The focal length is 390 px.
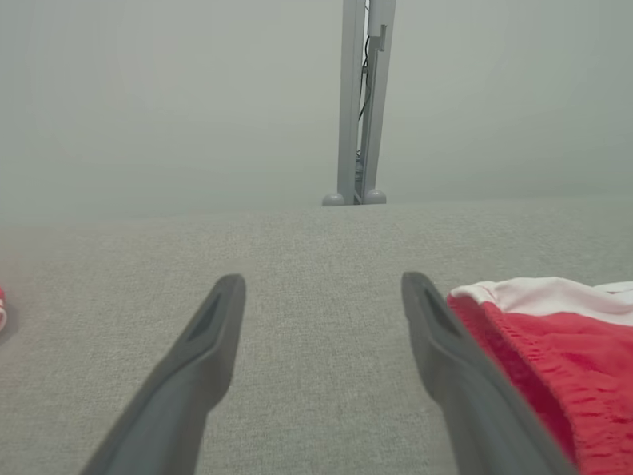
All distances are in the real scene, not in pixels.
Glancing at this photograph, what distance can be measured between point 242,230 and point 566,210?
0.334 meters

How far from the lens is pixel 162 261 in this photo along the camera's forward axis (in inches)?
12.67

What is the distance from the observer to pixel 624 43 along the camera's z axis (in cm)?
59.8

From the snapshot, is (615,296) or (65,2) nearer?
(615,296)

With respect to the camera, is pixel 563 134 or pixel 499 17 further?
pixel 563 134

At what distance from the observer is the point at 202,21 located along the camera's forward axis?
54.7cm

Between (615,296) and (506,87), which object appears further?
(506,87)

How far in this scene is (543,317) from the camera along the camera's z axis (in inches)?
8.57

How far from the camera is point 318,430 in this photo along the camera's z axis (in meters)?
0.191

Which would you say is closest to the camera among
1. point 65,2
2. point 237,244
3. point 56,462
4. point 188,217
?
point 56,462

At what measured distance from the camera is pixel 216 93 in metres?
0.600

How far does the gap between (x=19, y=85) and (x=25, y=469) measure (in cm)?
58.7

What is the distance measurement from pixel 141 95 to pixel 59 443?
52.7cm

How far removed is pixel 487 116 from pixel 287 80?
1.104ft

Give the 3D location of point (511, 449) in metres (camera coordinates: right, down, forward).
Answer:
(0.030, 0.033, 0.057)

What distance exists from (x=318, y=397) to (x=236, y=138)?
0.514 m

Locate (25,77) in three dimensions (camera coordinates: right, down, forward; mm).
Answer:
(-414, -228, 567)

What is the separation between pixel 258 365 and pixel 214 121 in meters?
0.489

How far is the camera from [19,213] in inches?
26.85

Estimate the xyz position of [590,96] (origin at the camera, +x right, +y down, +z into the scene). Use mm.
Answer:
(462, -239, 642)

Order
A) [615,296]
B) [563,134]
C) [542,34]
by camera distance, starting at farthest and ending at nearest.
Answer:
[563,134] → [542,34] → [615,296]

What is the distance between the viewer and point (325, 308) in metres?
0.266

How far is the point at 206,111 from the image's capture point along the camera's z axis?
0.613 metres
